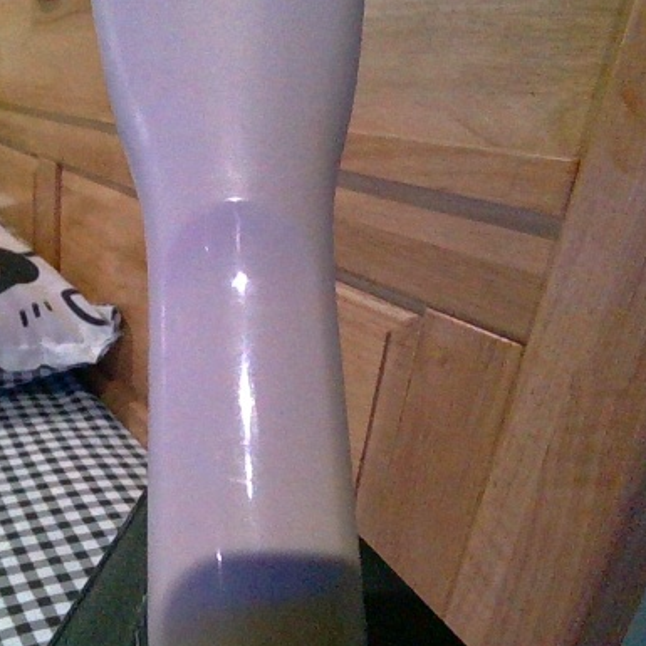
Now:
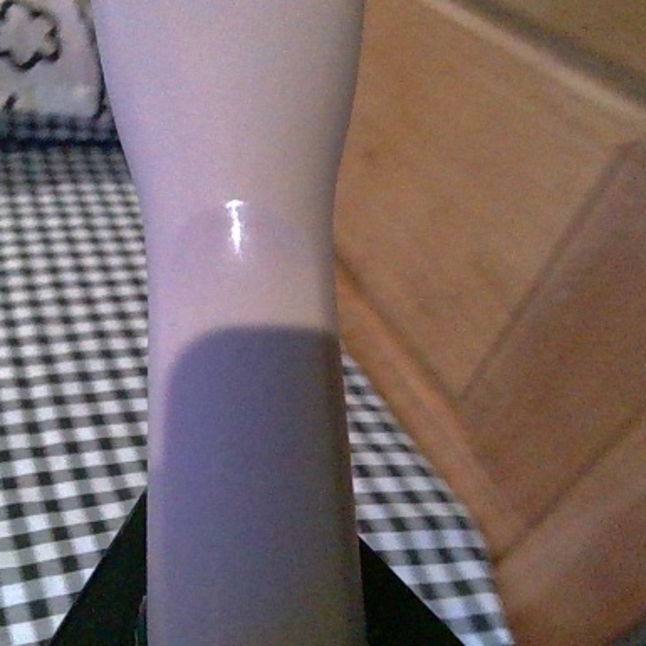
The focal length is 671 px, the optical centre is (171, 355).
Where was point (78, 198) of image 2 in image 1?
out of view
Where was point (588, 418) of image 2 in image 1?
[433, 561]
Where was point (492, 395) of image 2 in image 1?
hidden
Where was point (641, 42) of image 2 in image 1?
[374, 261]
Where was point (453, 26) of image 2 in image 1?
hidden
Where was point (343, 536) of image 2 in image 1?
on the gripper
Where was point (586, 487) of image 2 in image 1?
hidden
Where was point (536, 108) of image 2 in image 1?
hidden
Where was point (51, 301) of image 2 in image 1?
out of view
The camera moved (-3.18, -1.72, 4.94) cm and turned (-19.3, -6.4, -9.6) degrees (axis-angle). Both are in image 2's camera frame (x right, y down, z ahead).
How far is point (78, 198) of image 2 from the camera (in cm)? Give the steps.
Same point in image 1: out of view, so can't triangulate
Depth by eye ≈ 60.4 cm
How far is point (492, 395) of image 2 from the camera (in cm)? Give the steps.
Same point in image 1: hidden, so can't triangulate
Depth by eye ≈ 41.7 cm
